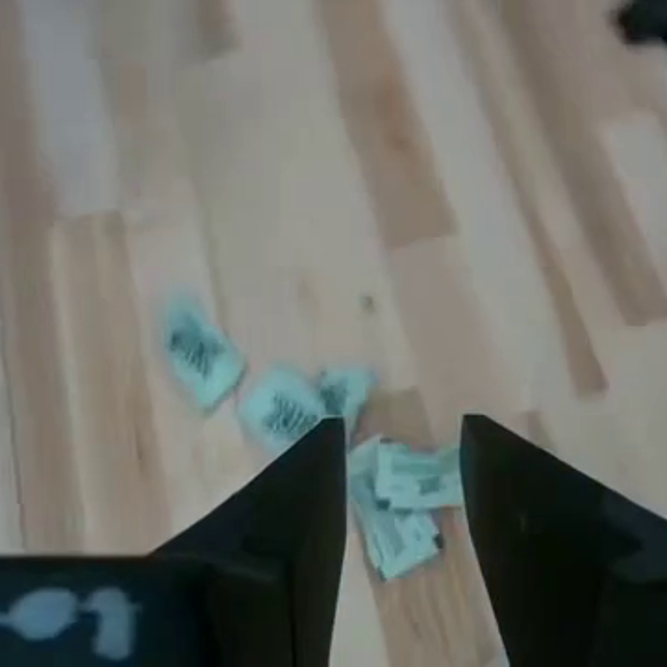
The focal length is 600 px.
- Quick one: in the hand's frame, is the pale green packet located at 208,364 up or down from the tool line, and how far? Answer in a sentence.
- In the tool frame, the vertical correction needed to align with the pale green packet located at 208,364 is 0.064 m down.
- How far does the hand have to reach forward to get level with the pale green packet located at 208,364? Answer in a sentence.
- The forward offset of the pale green packet located at 208,364 from the gripper's fingertips along the tool axis is 0.193 m.
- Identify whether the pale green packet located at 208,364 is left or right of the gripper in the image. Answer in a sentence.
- To reach the pale green packet located at 208,364, the hand has to go left.
